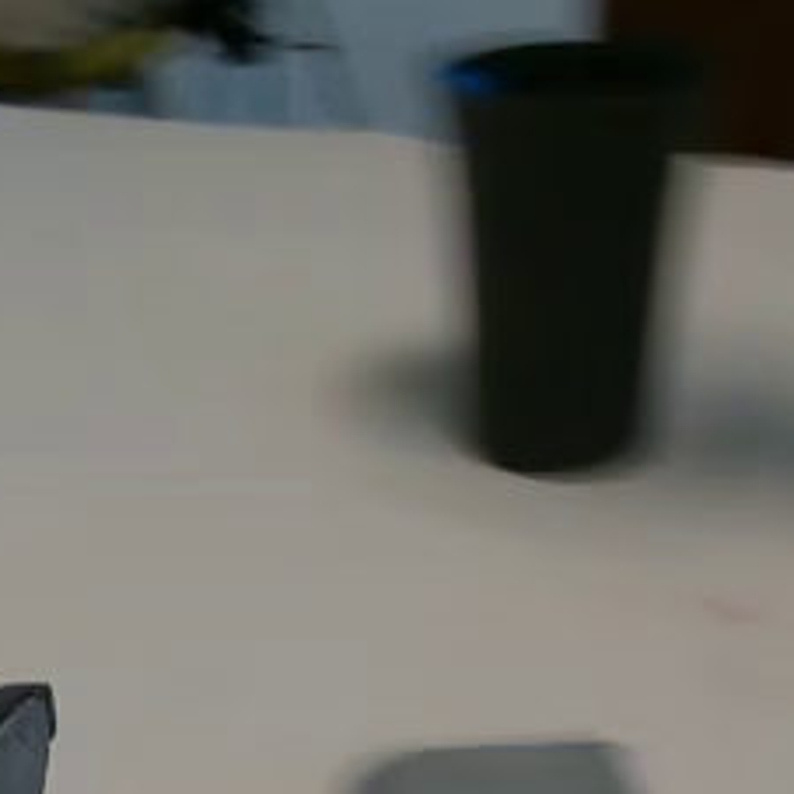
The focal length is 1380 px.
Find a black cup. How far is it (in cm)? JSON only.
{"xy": [571, 127], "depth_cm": 34.8}
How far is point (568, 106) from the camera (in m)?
0.344
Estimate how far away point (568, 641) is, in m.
0.337
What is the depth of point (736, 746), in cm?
29.7
